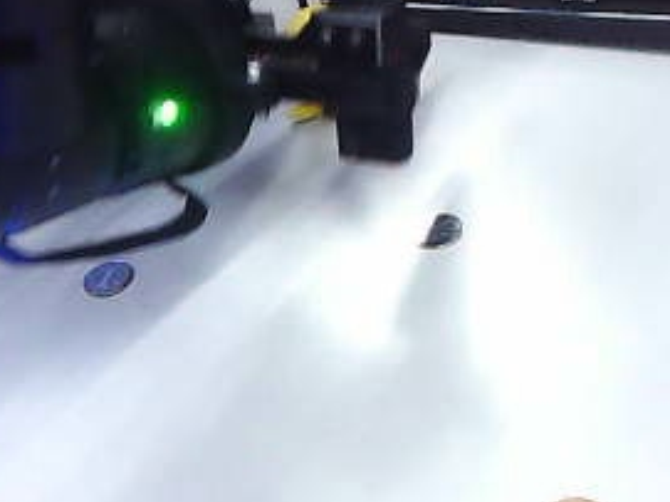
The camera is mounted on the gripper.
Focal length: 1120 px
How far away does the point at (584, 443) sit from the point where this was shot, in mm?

Around 336mm.

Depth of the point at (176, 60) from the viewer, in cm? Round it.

36cm, roughly.

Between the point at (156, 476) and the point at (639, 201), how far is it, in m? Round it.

Around 0.19m.

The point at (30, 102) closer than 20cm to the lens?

No

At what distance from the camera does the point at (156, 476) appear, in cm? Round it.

Depth: 37cm.

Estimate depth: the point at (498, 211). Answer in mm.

421mm, roughly.

